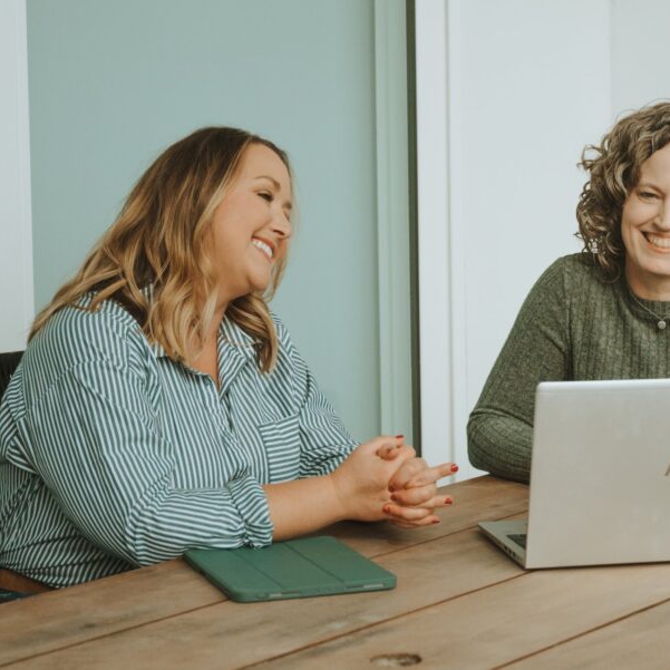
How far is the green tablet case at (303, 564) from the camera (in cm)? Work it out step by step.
Edges: (184, 555), (395, 585)
Actual span: about 23.9 cm
Apparent span = sqrt((395 - 184)^2 + (585 - 555)^2) = 213 px
Focal length: about 1170 px
Depth = focal length * actual span / apparent span = 1170 * 23.9 / 213 = 131.3 cm
